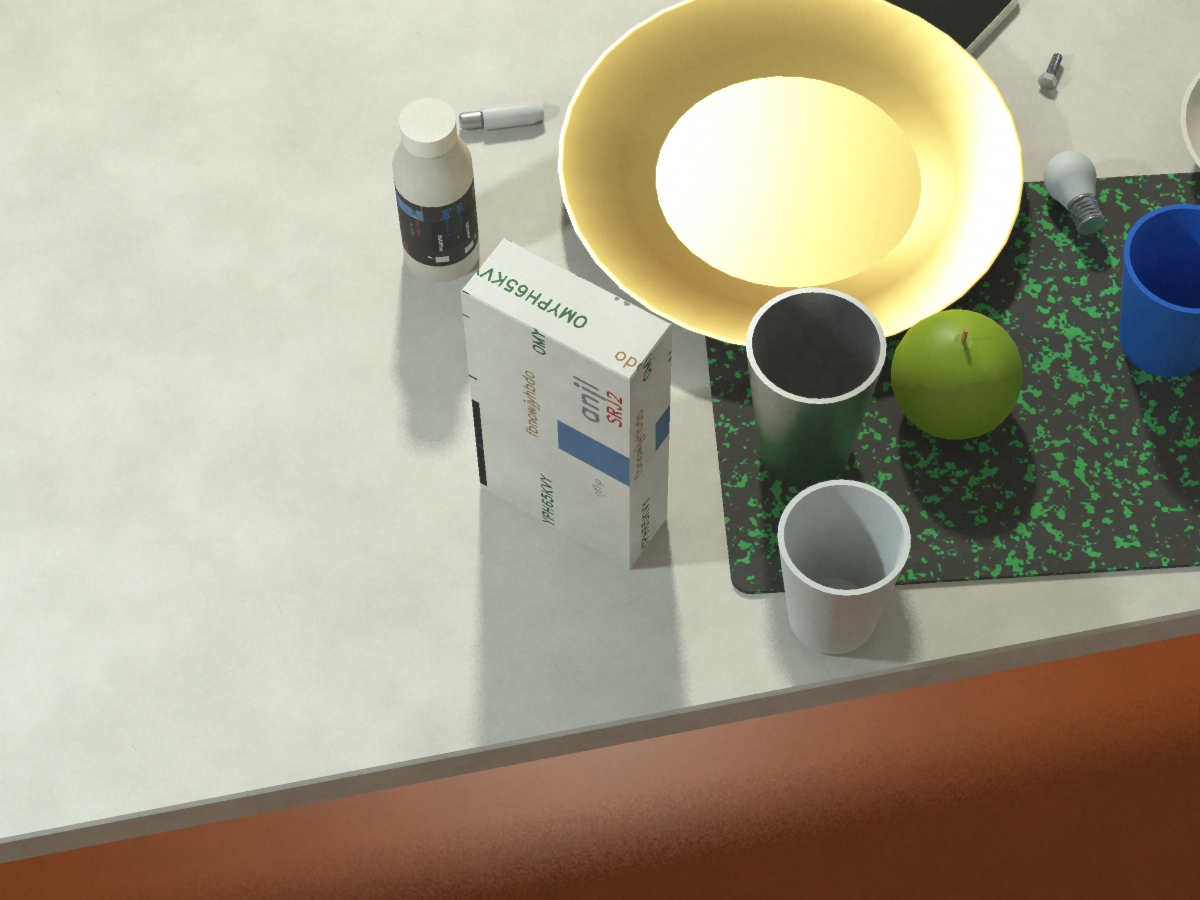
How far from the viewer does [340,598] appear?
4.203 ft

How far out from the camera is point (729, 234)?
4.570 ft

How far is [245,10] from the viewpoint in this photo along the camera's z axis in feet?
4.90

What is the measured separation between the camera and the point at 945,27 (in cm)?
147.0

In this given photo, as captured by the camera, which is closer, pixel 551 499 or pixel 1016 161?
pixel 551 499

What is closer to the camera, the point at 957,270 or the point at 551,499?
the point at 551,499

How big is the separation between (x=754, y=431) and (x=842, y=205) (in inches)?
6.26

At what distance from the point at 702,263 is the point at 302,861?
781 millimetres

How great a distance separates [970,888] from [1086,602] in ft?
2.36

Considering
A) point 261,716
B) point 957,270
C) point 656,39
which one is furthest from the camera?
point 656,39

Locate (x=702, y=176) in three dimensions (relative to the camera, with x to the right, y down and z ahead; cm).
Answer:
(5.9, -15.8, 141.5)

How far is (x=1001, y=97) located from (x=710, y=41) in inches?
6.88

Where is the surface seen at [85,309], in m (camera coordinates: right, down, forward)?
(-0.289, -0.079, 1.379)

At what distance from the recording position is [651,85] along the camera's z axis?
1.44 metres

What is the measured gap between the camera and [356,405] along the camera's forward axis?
1343mm

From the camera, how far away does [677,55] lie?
1450 millimetres

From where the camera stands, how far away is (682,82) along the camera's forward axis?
1446 mm
